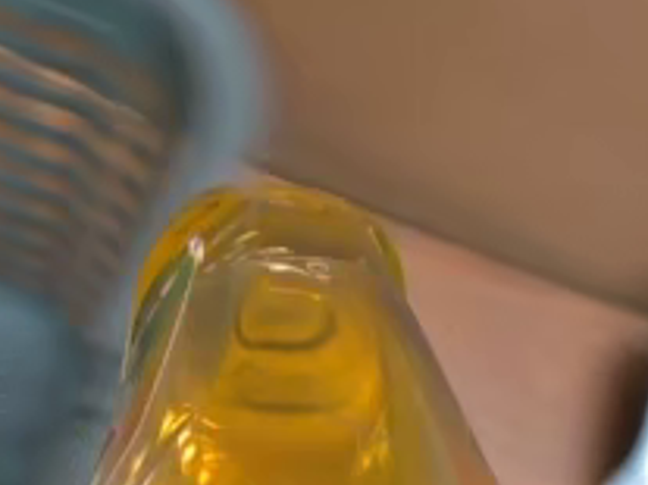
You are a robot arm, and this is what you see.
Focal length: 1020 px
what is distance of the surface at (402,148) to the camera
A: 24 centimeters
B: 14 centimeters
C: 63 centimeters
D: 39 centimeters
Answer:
C: 63 centimeters
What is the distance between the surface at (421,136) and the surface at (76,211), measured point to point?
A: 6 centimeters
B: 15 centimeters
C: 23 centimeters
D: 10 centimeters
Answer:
C: 23 centimeters
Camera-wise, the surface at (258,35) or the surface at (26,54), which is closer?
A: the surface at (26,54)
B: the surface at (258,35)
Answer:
A: the surface at (26,54)
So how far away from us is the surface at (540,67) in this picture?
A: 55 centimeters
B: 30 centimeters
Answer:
A: 55 centimeters
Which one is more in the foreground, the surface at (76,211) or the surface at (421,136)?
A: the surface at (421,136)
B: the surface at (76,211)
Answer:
B: the surface at (76,211)
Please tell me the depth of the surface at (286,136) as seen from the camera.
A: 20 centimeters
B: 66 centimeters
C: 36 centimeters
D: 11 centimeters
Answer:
B: 66 centimeters
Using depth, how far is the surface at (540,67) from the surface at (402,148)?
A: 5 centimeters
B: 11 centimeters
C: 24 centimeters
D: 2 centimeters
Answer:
B: 11 centimeters
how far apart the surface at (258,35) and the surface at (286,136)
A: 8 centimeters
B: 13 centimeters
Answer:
A: 8 centimeters
